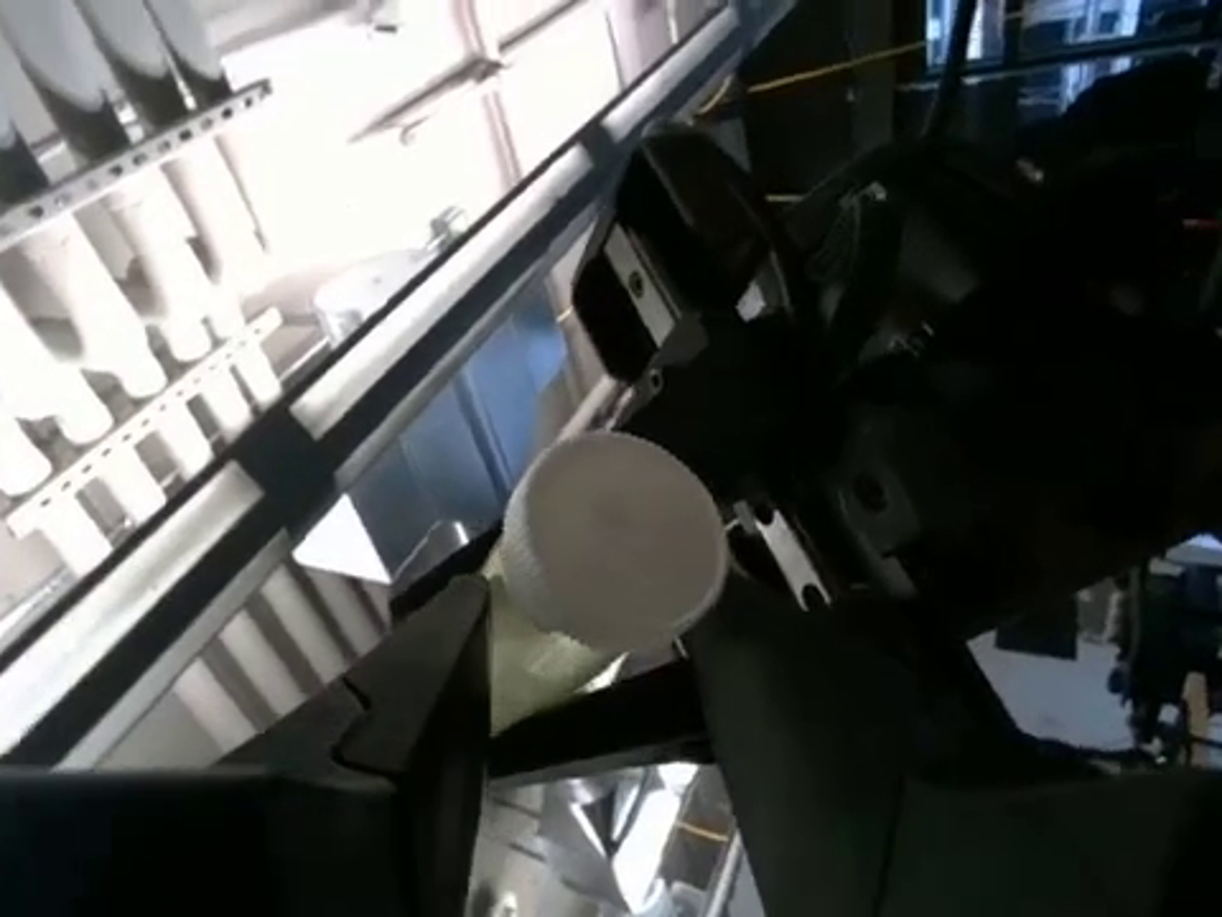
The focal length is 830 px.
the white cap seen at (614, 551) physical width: 2.6 centimetres
